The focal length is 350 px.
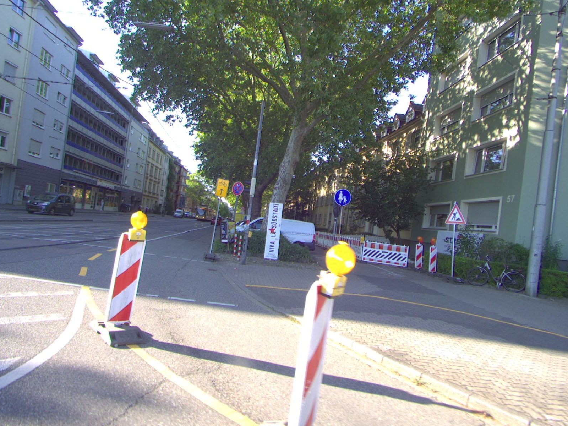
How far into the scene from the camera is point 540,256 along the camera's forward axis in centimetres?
1225

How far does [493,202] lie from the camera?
704 inches

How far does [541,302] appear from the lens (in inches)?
449

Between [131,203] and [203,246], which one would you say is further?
[131,203]

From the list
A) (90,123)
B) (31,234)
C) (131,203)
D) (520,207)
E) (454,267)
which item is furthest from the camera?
(131,203)

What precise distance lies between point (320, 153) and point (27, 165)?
2814 cm

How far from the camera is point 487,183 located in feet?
59.2

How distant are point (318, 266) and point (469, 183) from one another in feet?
34.2

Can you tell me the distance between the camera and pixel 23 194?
31049 mm

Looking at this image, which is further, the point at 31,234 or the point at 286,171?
the point at 286,171

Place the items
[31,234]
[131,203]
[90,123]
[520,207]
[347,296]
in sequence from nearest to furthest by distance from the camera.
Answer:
[347,296]
[31,234]
[520,207]
[90,123]
[131,203]

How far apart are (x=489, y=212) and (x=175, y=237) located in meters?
17.4

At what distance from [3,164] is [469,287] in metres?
34.7

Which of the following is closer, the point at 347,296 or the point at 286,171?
the point at 347,296

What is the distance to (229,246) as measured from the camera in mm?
15054

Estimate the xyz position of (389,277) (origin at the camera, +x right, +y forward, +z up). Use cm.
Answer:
(401, 1351, -239)

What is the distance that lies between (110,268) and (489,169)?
2034cm

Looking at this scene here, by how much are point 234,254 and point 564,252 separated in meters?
13.5

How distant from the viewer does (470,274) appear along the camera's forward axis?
43.9 ft

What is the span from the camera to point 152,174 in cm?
7495

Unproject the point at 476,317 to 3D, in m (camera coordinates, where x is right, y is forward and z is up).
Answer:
(4.29, 7.96, -2.24)

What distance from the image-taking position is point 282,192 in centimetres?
1693

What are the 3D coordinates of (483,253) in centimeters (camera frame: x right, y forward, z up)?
(836, 1508, -165)
